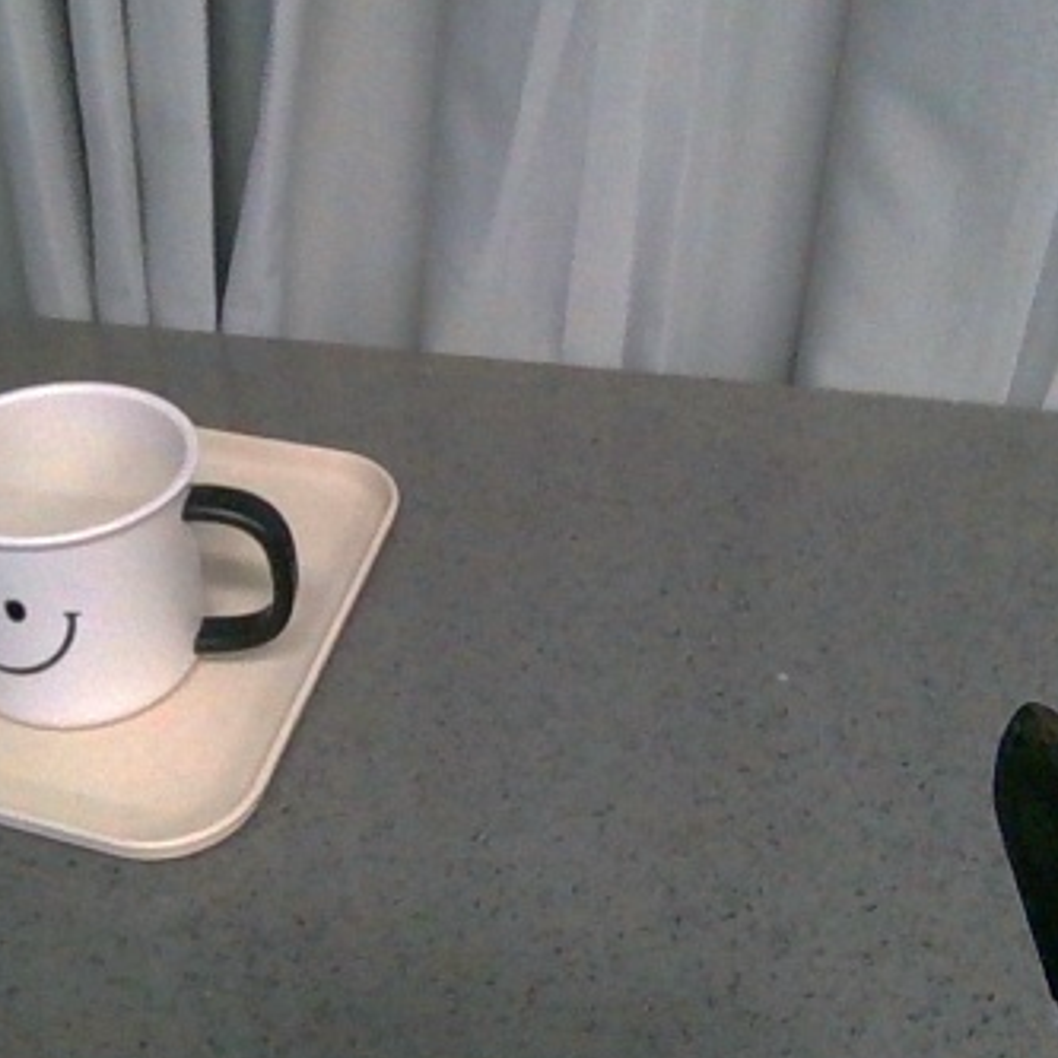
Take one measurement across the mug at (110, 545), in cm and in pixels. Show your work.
Physical size ≈ 11.4 cm
Edges: (54, 385), (162, 694)
Size in the image = sqrt((162 - 54)^2 + (694 - 385)^2) = 327 px
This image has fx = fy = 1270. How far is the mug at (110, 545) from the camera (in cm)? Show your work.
Depth = focal length * physical size / size in the image = 1270 * 11.4 / 327 = 44.3 cm
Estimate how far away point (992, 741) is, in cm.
42.3
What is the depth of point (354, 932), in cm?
36.1
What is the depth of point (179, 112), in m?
0.613
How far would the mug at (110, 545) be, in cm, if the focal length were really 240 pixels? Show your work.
Depth = focal length * physical size / size in the image = 240 * 11.4 / 327 = 8.4 cm
